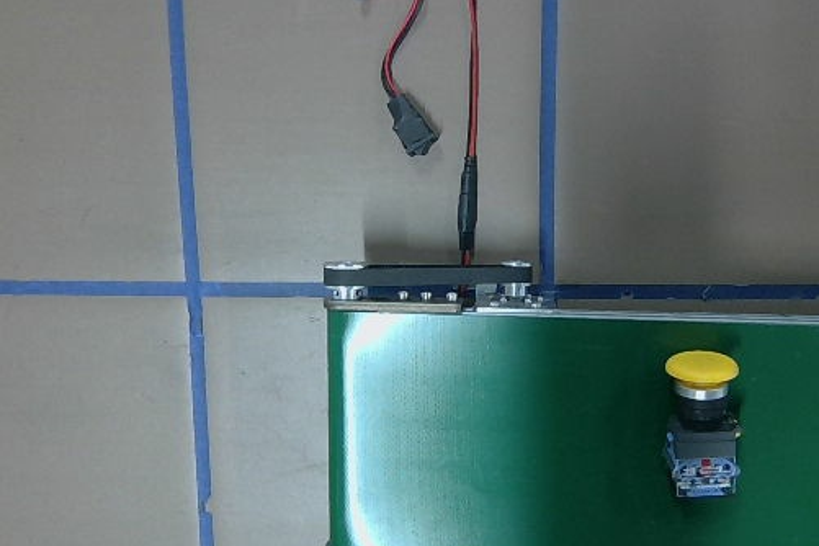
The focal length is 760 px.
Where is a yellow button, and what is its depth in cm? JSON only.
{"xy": [697, 368], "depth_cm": 42.0}
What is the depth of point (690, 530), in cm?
45.0
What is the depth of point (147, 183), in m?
0.505
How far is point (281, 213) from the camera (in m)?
0.505
